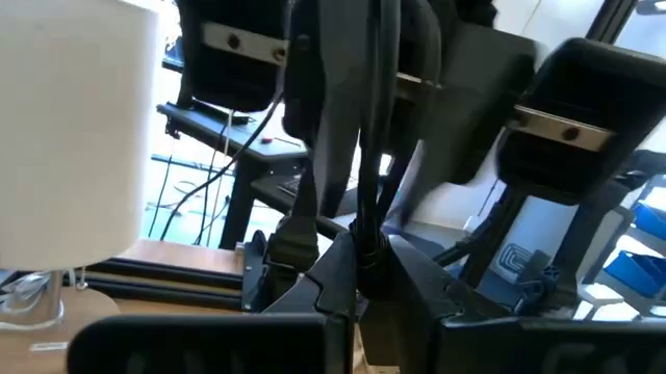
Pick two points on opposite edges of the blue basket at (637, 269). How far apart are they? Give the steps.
Physical size ≈ 33.1 cm
Opposite edges: (632, 289), (639, 255)
Apparent size = √((639 − 632)² + (289 − 255)²) = 35 px
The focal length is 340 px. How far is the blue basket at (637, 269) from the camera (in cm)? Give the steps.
Distance = focal length × physical size / apparent size = 340 × 33.1 / 35 = 321.5 cm
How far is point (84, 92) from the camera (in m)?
0.267
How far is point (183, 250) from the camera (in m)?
0.649
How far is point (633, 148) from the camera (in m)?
0.131
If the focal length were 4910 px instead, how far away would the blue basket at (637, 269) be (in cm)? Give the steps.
Distance = focal length × physical size / apparent size = 4910 × 33.1 / 35 = 4643.5 cm
